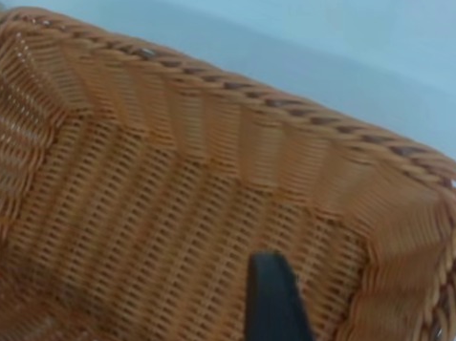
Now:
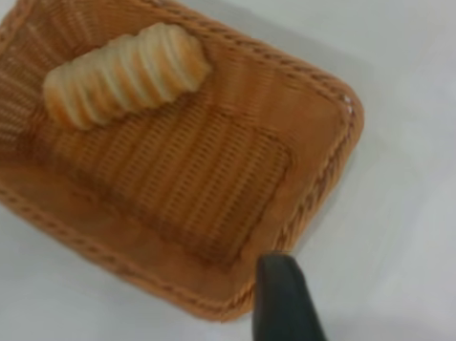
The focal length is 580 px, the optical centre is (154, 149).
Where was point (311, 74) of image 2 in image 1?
[389, 146]
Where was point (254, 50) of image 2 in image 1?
[295, 112]
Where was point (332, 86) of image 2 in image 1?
[427, 164]
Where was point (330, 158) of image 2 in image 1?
[441, 286]
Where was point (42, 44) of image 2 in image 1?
[0, 121]
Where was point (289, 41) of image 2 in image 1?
[341, 76]
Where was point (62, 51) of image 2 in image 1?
[32, 123]
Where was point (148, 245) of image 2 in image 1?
out of view
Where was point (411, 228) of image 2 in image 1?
out of view
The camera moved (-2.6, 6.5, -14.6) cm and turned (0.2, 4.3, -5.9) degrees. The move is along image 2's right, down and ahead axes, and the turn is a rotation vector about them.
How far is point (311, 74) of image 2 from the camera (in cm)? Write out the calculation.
In image 1: (389, 146)
Lens distortion: small
With the camera's turn undone = (389, 146) rotated by (-0.2, -4.3, 5.9) degrees = (339, 169)
Disparity in y = 169 - 74 = 95 px
Pixels from centre = 169 - 149 = 20 px
Depth = (focal length · move down - pixels from centre · move ahead) / disparity = (580 · 6.5 - 20 · (-14.6)) / 95 = (3770 - (-292)) / 95 = 4062 / 95 = 42.8 cm
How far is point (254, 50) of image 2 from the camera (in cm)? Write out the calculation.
In image 1: (295, 112)
Lens distortion: small
With the camera's turn undone = (295, 112) rotated by (-0.2, -4.3, 5.9) degrees = (253, 127)
Disparity in y = 127 - 50 = 77 px
Pixels from centre = 127 - 149 = -22 px
Depth = (focal length · move down - pixels from centre · move ahead) / disparity = (580 · 6.5 - (-22) · (-14.6)) / 77 = (3770 - 321.2) / 77 = 3448.8 / 77 = 44.8 cm
